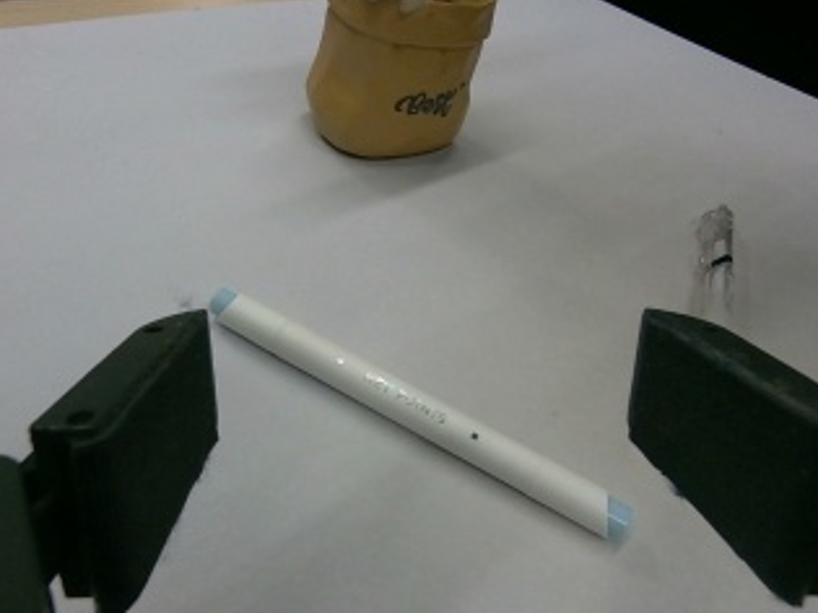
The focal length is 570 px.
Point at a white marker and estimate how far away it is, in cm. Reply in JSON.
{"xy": [541, 479], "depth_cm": 16.4}
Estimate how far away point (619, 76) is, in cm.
42.9
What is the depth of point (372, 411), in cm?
18.2
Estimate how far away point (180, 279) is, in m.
0.209
